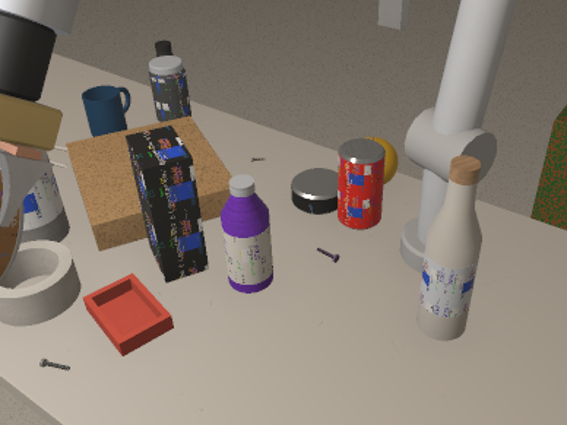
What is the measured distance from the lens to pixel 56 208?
881mm

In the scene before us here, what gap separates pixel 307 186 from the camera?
3.053 feet

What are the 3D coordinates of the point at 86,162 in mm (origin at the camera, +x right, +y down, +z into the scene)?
(-309, -79, 986)

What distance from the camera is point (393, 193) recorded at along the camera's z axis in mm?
966

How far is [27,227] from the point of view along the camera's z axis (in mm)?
861

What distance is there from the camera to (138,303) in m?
0.793

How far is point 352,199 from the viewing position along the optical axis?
861mm

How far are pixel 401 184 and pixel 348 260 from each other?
208 mm

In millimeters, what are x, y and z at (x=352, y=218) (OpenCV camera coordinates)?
(101, 8, 881)

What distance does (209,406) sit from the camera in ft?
2.184

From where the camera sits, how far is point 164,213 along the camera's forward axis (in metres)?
0.762

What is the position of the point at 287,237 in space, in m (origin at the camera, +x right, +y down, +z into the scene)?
(0.006, 0.036, 0.890)

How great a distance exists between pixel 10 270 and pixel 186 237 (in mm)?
232

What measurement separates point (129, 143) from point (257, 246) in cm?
20.2

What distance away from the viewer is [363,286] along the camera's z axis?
2.624 ft
